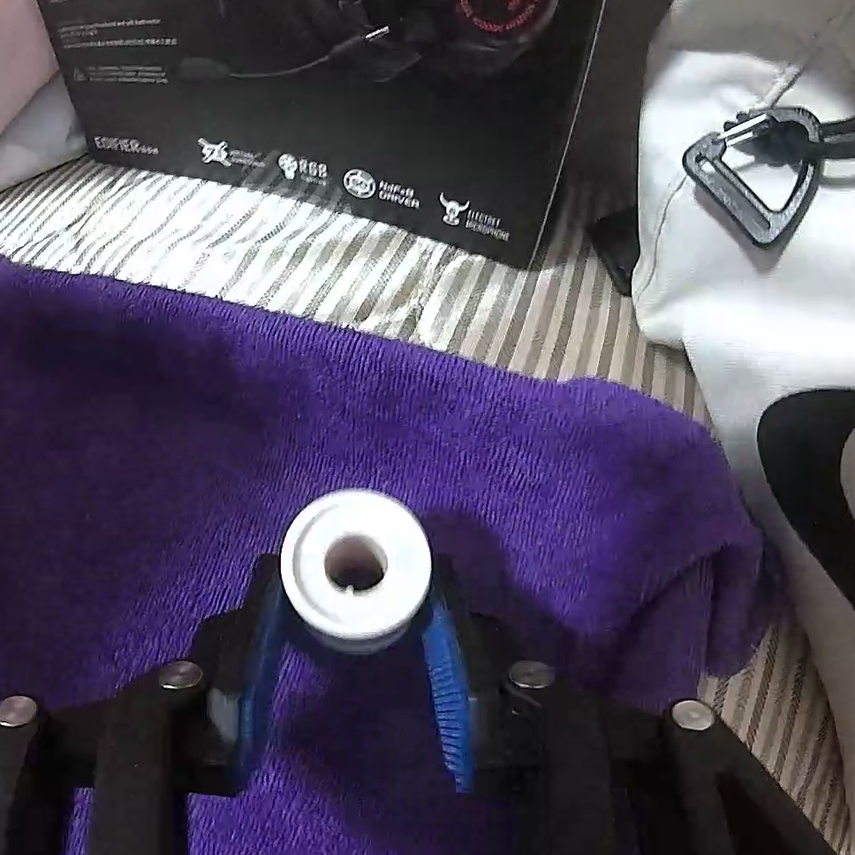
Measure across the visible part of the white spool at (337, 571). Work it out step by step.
Real size ≈ 2.8 cm
Edges: (282, 571), (430, 571)
Apparent size = 430 − 282 = 148 px
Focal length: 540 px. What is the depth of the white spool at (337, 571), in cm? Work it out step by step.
Distance from the camera = focal length × real size ÷ apparent size = 540 × 2.8 ÷ 148 = 10.2 cm
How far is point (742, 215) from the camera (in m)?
0.10
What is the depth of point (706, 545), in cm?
9.0
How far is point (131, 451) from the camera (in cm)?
14.3
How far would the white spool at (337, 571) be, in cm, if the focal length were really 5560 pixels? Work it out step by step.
Distance from the camera = focal length × real size ÷ apparent size = 5560 × 2.8 ÷ 148 = 105.2 cm
